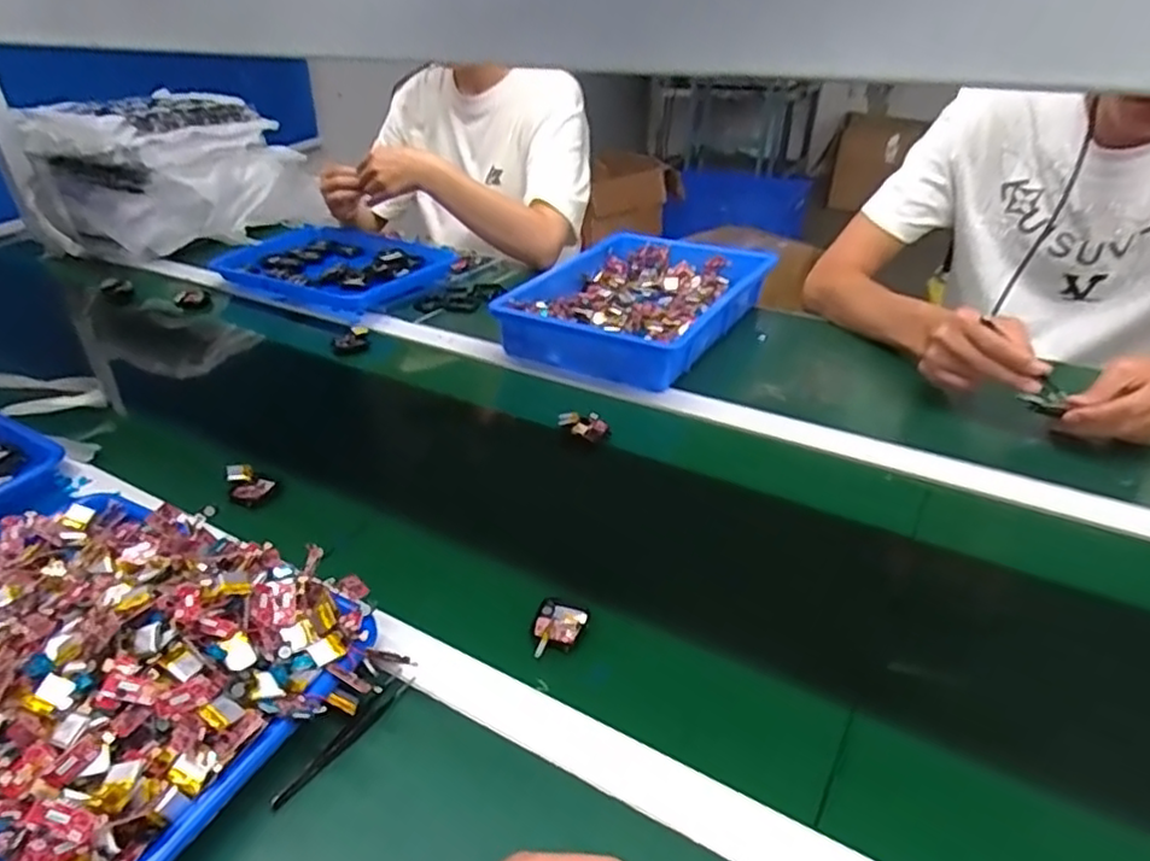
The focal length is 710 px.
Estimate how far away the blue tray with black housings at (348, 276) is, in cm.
112.9
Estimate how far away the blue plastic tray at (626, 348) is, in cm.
95.6
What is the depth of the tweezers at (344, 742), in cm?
46.0
